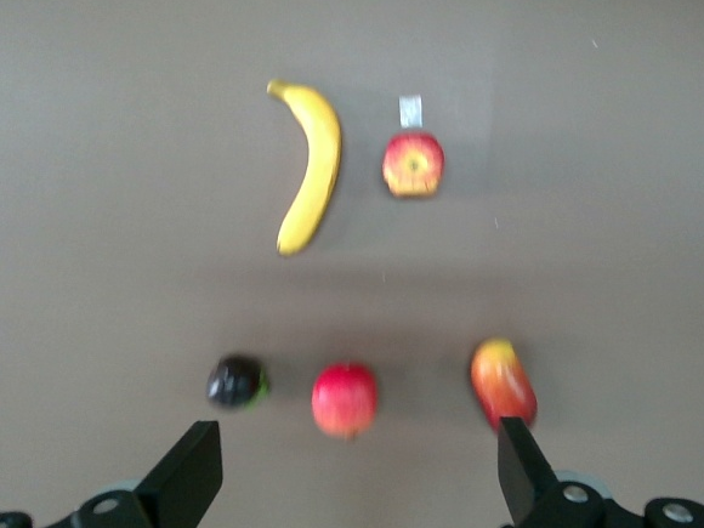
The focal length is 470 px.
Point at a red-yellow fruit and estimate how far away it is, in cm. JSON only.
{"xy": [500, 380], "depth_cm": 52.7}
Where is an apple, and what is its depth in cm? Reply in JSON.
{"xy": [344, 401], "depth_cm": 52.2}
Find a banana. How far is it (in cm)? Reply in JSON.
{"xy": [313, 113], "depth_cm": 50.1}
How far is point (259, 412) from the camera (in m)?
0.599
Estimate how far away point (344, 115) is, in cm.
53.1
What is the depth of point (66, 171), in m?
0.545
